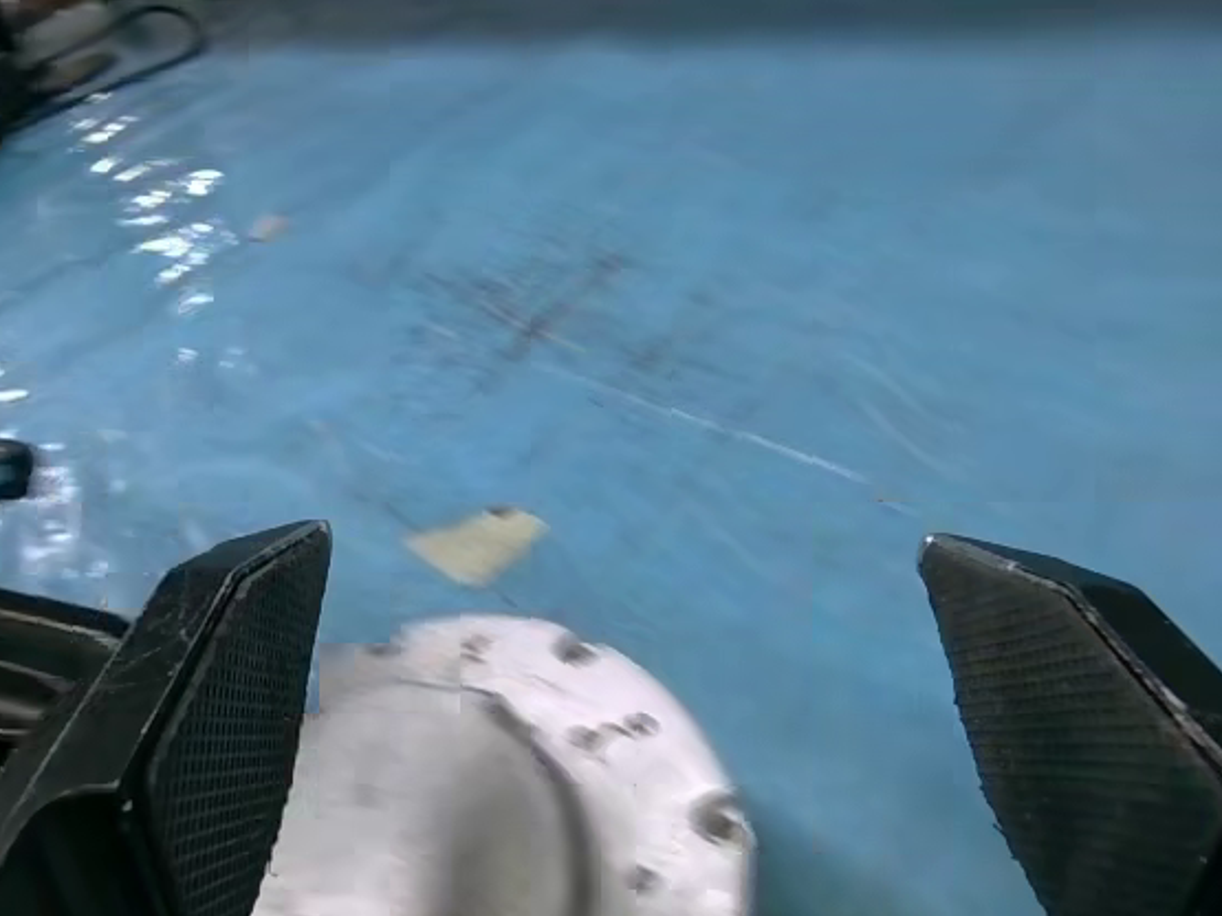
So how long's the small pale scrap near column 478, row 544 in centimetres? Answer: ~3.0 cm
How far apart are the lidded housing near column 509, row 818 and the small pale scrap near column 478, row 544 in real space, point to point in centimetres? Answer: ~9.5 cm
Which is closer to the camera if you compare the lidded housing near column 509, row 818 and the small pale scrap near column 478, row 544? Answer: The lidded housing
